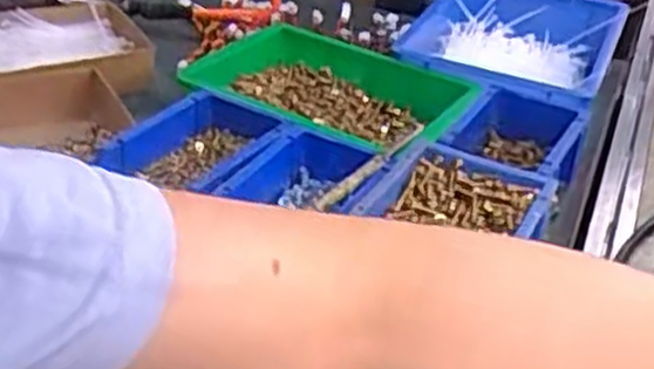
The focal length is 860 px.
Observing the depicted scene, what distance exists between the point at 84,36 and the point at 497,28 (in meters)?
0.484

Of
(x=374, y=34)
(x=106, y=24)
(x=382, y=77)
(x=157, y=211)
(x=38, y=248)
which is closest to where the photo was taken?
(x=38, y=248)

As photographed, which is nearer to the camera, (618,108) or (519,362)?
(519,362)

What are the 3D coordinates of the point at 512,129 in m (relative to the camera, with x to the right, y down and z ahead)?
(0.179, -0.053, 0.822)

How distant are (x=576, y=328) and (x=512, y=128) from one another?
22.43 inches

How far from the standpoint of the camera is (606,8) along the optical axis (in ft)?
3.364

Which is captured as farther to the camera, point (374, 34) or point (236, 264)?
point (374, 34)

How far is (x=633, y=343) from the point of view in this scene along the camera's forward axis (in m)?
0.266

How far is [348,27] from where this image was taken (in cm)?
109.5

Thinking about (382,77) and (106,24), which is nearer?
(382,77)

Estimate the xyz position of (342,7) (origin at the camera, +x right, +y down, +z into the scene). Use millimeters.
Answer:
(21, -232, 1123)

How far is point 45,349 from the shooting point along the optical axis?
242 millimetres

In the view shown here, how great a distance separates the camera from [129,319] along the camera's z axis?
0.249 m

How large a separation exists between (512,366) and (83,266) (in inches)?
5.44

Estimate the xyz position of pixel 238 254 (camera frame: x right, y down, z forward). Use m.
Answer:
(-0.029, 0.023, 0.278)

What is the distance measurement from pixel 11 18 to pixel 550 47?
2.034ft

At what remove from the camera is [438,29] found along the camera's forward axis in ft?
3.312

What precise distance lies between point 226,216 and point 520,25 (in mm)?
827

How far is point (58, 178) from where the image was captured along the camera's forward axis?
26.1 centimetres

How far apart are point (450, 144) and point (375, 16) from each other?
448 millimetres

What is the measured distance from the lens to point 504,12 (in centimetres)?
104.7

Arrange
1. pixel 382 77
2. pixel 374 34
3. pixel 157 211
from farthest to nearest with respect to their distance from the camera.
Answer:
pixel 374 34, pixel 382 77, pixel 157 211

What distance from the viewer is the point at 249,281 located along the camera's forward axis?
0.909ft
